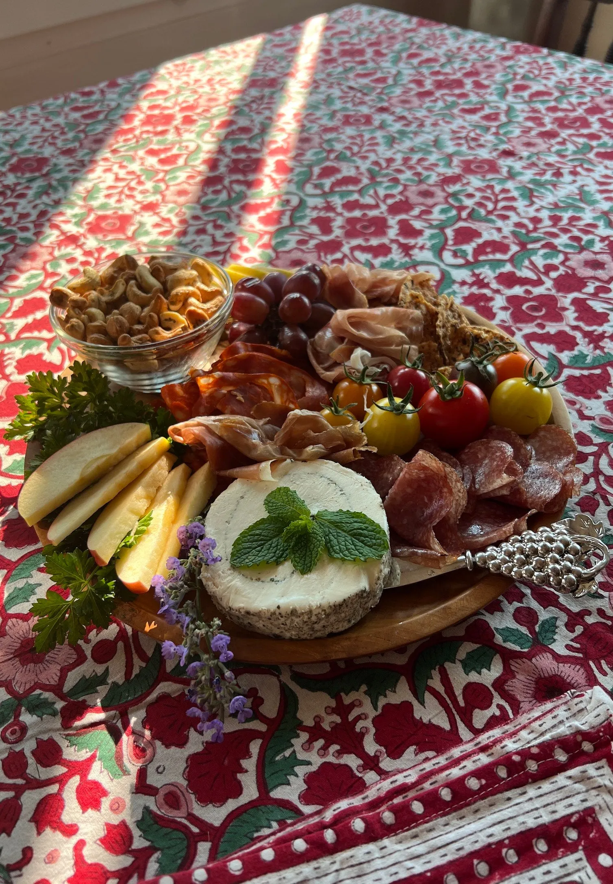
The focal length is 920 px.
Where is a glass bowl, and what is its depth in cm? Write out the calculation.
Pixel: (155, 354)
Endpoints: (91, 364), (231, 309)
Span in the image = sqrt((231 - 91)^2 + (364 - 309)^2) = 150 px
Real span: about 10.9 cm
Depth = focal length * real span / span in the image = 920 * 10.9 / 150 = 66.9 cm
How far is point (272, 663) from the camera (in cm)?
49.8
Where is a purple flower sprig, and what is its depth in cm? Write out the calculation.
Pixel: (199, 635)
Endpoints: (178, 529), (220, 741)
Span in the image = sqrt((220 - 178)^2 + (741 - 529)^2) = 216 px
Real span: about 11.3 cm
Depth = focal length * real span / span in the image = 920 * 11.3 / 216 = 48.1 cm
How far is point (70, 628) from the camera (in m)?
0.51
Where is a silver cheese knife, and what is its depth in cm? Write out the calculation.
Pixel: (533, 559)
Endpoints: (391, 576), (609, 550)
Span in the image = sqrt((609 - 391)^2 + (576 - 550)^2) = 220 px
Real span: about 12.4 cm
Depth = focal length * real span / span in the image = 920 * 12.4 / 220 = 51.9 cm
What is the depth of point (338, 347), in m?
0.67
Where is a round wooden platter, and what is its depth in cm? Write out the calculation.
Pixel: (376, 626)
Endpoints: (124, 622), (557, 515)
Span in the image = sqrt((557 - 124)^2 + (622 - 515)^2) = 446 px
Real span: about 24.9 cm
Depth = focal length * real span / span in the image = 920 * 24.9 / 446 = 51.4 cm
